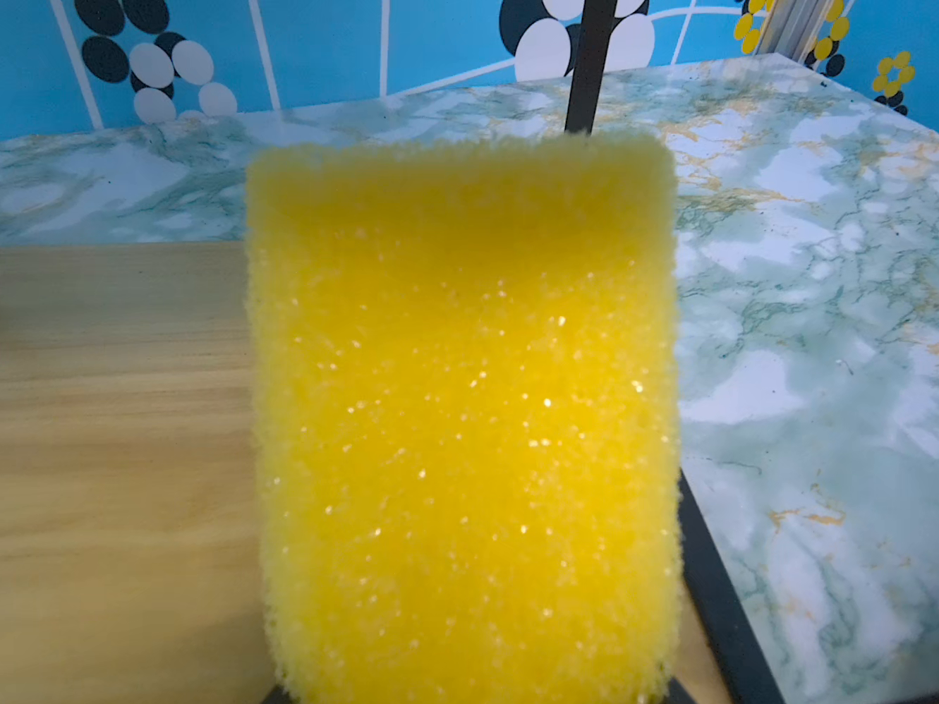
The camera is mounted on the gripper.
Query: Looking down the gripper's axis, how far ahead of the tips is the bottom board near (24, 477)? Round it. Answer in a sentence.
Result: The axial distance from the jaws to the bottom board near (24, 477) is 6 centimetres.
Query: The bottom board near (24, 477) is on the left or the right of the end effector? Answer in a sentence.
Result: The bottom board near (24, 477) lies to the gripper's left.
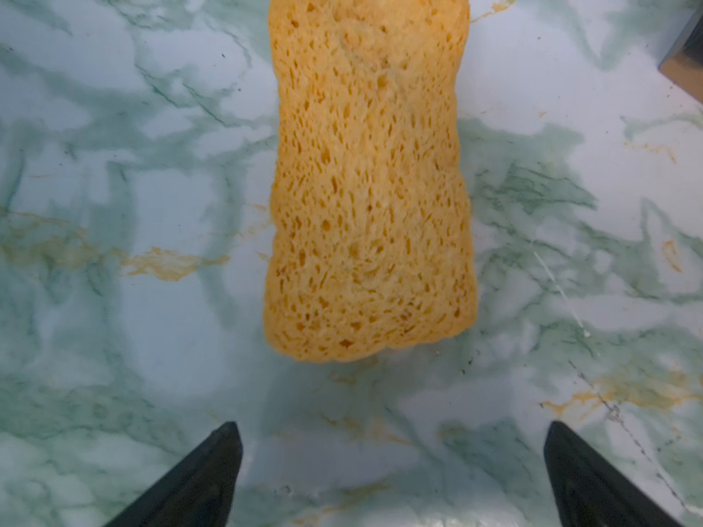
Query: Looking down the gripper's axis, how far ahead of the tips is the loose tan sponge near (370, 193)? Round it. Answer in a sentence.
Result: The axial distance from the jaws to the loose tan sponge near (370, 193) is 3 centimetres.
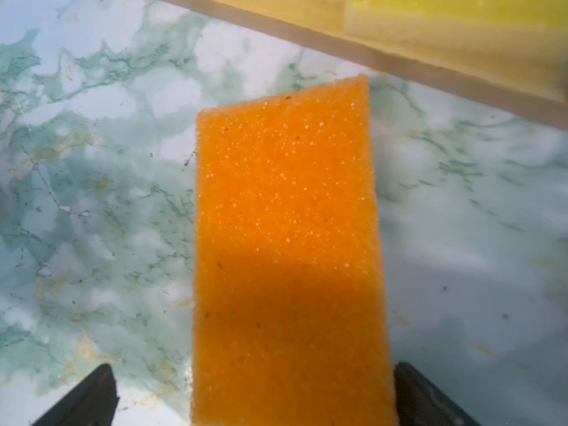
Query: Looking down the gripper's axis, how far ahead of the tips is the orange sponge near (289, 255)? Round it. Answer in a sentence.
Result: The axial distance from the jaws to the orange sponge near (289, 255) is 2 centimetres.
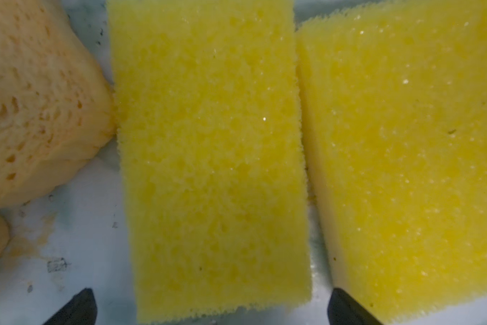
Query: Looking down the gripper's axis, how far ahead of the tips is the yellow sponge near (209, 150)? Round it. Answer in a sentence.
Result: The axial distance from the jaws to the yellow sponge near (209, 150) is 2 centimetres.
